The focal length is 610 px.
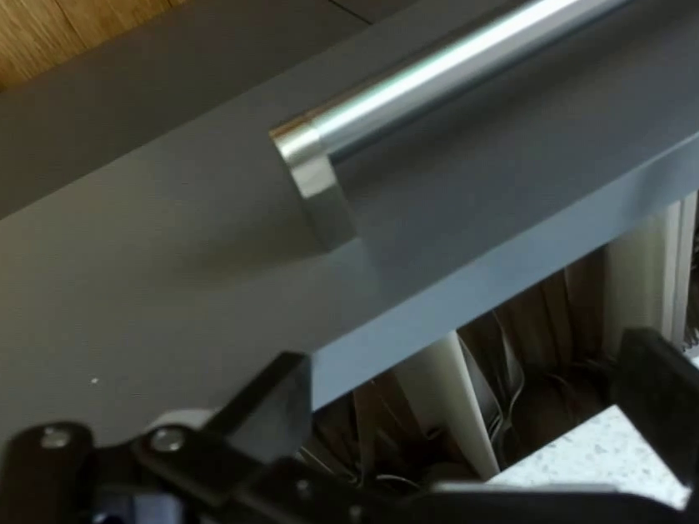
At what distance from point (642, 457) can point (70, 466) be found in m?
0.174

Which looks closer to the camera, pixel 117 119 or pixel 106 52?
pixel 117 119

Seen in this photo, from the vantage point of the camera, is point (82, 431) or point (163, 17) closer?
point (82, 431)

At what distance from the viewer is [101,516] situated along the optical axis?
8.5cm

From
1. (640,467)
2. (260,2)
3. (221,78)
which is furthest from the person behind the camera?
(260,2)

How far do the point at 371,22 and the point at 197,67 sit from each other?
0.192 metres

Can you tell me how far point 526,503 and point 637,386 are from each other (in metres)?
0.071

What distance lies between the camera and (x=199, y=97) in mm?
580

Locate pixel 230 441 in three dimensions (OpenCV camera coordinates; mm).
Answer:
(-21, 31, 105)

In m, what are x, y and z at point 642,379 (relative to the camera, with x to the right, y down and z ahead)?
(0.069, 0.028, 0.145)

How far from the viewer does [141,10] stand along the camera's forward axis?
2.803 ft

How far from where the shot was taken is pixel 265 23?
66.8cm

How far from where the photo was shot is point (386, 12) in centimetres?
57.6

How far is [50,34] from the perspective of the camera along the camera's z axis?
2.723ft

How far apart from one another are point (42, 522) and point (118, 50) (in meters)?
0.788

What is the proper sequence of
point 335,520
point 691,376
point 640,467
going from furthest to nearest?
point 640,467
point 691,376
point 335,520

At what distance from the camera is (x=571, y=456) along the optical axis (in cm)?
20.5

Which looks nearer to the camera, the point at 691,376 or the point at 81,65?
the point at 691,376

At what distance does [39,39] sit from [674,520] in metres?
0.942

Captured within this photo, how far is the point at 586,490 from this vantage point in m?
0.095

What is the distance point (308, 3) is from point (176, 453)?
2.113ft

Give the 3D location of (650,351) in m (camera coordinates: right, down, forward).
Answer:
(0.069, 0.021, 0.142)

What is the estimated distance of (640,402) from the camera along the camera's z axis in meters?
0.146
